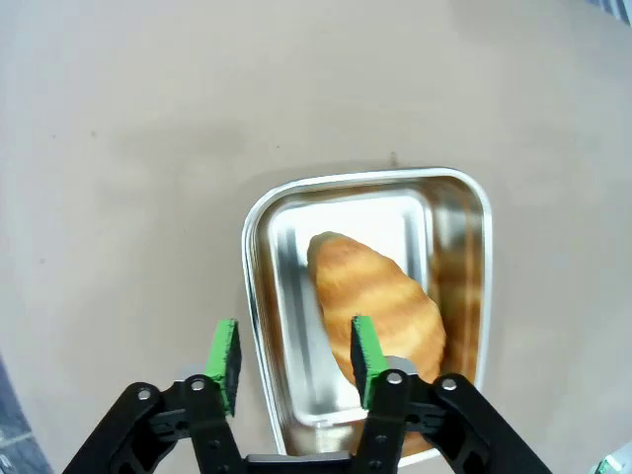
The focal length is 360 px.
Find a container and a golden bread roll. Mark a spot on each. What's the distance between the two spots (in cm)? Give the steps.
Container: at (425, 217), depth ≈ 22.5 cm
Golden bread roll: at (358, 280), depth ≈ 19.2 cm
Difference across the image ≈ 6.0 cm
Depth difference = 22.5 − 19.2 = 3.3 cm
Straight-line distance = √(difference across the image² + depth difference²) = √(6.0² + 3.3²) = 6.8 cm
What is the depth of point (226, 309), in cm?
22.5
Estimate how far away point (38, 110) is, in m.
0.18
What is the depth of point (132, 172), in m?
0.20
